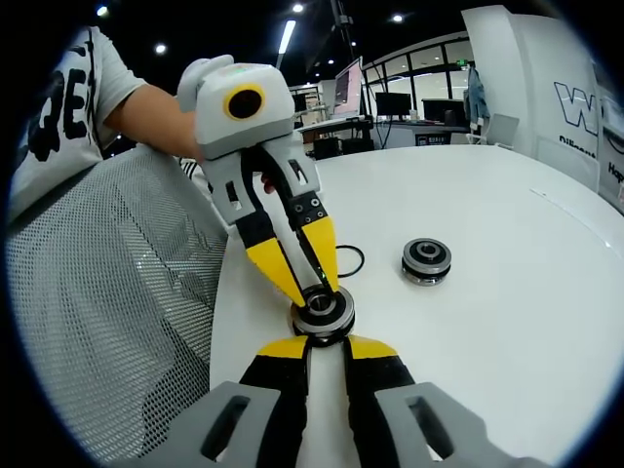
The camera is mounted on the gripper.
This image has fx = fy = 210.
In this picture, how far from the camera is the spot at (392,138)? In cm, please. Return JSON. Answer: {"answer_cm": 195.8}
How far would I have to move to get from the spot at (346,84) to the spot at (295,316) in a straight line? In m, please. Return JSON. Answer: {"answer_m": 0.868}
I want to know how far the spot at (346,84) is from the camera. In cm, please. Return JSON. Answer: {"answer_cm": 65.5}
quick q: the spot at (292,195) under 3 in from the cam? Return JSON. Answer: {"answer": false}
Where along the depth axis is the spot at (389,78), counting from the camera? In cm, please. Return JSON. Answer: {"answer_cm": 313.4}
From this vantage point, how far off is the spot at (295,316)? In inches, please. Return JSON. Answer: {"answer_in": 4.8}
